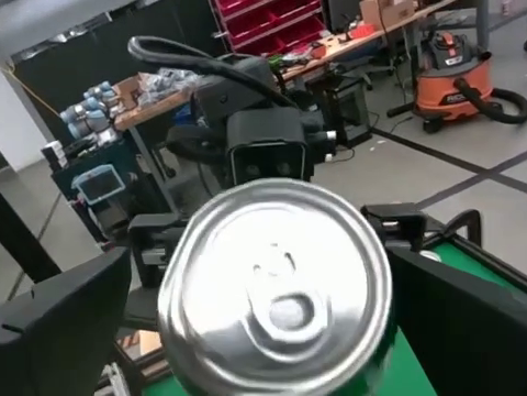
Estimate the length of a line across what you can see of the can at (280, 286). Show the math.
Physical span ≈ 5.8 cm
Opposite edges: (160, 286), (391, 286)
Apparent span = 391 - 160 = 231 px
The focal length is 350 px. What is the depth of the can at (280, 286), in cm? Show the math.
Depth = focal length · physical span / apparent span = 350 · 5.8 / 231 = 8.8 cm
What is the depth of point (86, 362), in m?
0.079
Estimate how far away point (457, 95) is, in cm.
250.3
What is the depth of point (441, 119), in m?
2.690
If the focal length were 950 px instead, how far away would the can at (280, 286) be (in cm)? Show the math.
Depth = focal length · physical span / apparent span = 950 · 5.8 / 231 = 23.9 cm
